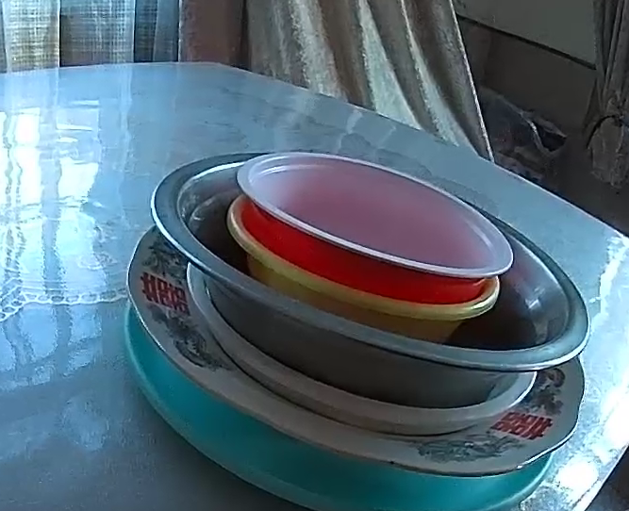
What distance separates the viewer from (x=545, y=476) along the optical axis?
225 millimetres

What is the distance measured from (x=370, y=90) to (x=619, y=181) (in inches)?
51.28

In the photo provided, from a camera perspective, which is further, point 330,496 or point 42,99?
point 42,99

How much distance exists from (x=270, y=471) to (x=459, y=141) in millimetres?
1725

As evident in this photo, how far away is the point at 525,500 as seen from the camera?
209 millimetres

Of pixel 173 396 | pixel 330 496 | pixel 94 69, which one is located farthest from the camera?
pixel 94 69

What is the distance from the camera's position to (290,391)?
0.18m

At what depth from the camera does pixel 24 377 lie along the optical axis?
20.2cm

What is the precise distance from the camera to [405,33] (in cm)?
148.0

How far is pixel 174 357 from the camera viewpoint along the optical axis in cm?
17.7

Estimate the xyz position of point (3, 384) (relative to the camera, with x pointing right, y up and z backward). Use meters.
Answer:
(-0.121, -0.047, -0.197)

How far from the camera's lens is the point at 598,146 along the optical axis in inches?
82.44

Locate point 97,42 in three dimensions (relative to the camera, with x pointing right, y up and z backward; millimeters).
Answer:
(-442, 500, -1169)

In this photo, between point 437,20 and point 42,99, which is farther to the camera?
point 437,20

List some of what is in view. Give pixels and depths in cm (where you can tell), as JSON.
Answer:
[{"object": "large grey metal basin", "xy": [361, 354]}, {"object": "yellow plastic bowl", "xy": [350, 300], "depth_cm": 19.6}, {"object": "wide turquoise round plate", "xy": [314, 477], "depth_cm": 17.2}, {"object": "translucent white plastic bowl", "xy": [372, 204], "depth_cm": 27.2}, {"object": "plain white shallow plate", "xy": [361, 402], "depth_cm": 17.8}]

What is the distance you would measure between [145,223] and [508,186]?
0.48 m

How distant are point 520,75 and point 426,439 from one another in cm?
258.9

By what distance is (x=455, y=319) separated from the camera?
0.680 ft
